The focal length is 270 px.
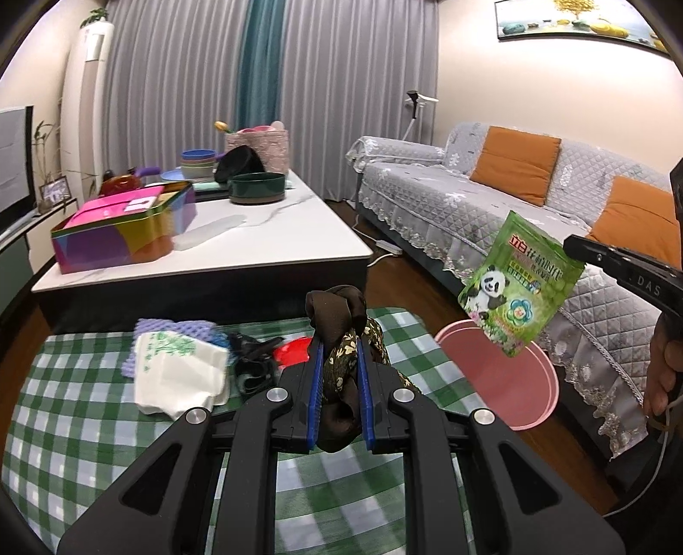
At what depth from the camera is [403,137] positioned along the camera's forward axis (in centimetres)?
202.8

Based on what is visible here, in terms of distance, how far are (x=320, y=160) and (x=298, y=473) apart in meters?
2.19

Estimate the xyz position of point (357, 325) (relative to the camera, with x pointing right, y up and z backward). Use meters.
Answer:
(0.007, -0.022, -0.119)

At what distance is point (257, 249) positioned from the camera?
35.9cm

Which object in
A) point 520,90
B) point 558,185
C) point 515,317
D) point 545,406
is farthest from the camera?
point 520,90

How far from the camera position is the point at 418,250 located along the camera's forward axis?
116.4 centimetres

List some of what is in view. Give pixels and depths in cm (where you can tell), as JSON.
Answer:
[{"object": "pink basin", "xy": [508, 375], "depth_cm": 44.3}, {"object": "white tissue pack", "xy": [178, 375], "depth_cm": 22.2}, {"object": "green checked cloth", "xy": [84, 406]}, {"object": "sachet", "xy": [520, 284], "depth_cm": 21.2}, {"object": "dark brown floral cloth", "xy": [341, 336], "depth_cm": 11.3}, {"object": "white coffee table", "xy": [238, 239], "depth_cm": 38.6}]

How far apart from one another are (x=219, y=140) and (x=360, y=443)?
6.994ft

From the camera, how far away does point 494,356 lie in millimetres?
467

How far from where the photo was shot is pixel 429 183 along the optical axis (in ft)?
3.49

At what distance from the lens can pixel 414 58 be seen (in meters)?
1.73

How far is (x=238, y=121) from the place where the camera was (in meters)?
1.64

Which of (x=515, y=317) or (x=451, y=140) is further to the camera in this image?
(x=451, y=140)

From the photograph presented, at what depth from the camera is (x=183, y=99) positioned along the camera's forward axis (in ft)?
4.63

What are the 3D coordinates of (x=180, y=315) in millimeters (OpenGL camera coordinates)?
(-227, -53, -322)

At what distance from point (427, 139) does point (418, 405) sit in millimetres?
2564

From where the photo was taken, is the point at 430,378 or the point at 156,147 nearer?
the point at 430,378

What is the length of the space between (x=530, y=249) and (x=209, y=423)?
0.868 feet
